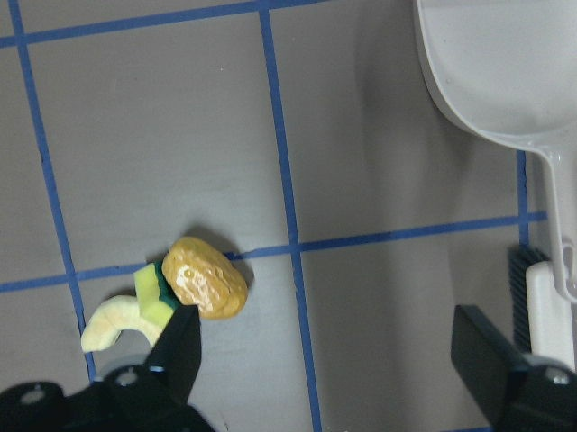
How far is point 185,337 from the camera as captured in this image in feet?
0.42

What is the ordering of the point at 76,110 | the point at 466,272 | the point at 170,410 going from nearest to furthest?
1. the point at 170,410
2. the point at 76,110
3. the point at 466,272

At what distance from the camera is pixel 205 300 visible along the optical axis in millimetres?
393

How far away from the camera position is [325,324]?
1.497ft

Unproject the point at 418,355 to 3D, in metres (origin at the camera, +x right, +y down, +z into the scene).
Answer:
(0.135, 0.155, 0.462)

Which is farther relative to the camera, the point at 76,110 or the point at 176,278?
the point at 76,110

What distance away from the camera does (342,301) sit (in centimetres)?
45.2

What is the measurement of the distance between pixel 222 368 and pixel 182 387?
0.37 m

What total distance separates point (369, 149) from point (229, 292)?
19.7cm

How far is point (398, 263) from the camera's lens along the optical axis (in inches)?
17.50

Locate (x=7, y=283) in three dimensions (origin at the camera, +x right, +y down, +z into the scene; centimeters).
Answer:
(-30.6, 7.4, 44.6)

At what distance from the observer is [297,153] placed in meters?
0.43

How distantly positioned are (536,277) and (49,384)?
406 mm

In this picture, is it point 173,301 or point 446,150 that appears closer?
point 173,301

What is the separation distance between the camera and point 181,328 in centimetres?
13.0

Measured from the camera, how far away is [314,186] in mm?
431

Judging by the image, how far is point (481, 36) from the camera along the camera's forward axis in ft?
1.33

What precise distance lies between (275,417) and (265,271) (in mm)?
171

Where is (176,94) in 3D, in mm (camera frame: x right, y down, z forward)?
(-118, -119, 415)

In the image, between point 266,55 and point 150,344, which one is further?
point 150,344

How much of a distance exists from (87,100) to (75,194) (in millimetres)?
96

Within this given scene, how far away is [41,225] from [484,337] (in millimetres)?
448

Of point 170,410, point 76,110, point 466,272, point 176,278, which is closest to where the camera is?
point 170,410
